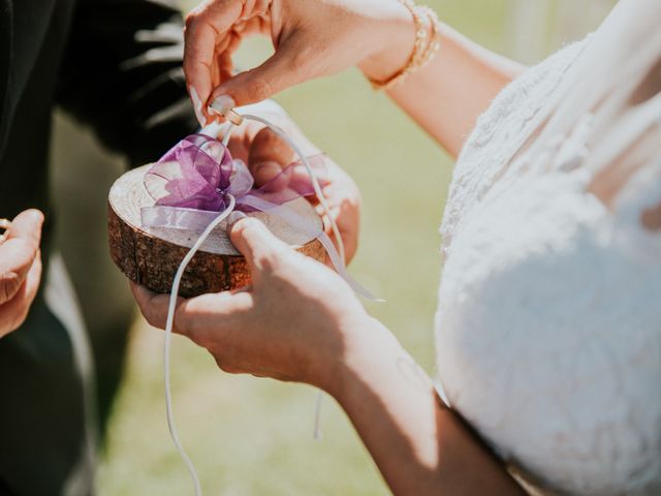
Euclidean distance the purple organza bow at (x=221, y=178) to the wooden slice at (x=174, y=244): 6.7 centimetres.
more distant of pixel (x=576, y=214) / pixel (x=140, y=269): Pixel (x=140, y=269).
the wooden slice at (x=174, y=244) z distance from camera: 61.3 centimetres.
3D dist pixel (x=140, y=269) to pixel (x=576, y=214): 25.1 centimetres.
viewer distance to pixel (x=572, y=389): 51.5 centimetres.
